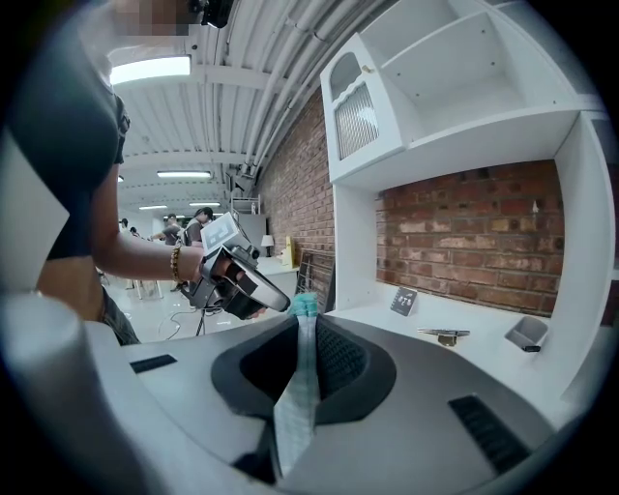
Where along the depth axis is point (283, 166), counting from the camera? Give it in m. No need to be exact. Approx. 1.89 meters.
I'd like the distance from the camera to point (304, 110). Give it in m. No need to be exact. Approx. 1.30 meters.
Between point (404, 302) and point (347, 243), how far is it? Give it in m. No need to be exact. Approx. 0.32 meters.
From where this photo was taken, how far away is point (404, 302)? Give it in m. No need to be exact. Approx. 0.48 meters.
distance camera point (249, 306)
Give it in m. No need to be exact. Approx. 0.22 meters.
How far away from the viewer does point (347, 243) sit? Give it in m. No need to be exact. Approx. 0.56 meters.
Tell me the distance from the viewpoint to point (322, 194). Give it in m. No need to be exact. Approx. 1.13 meters.
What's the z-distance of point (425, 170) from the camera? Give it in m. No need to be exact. Approx. 0.36 meters.
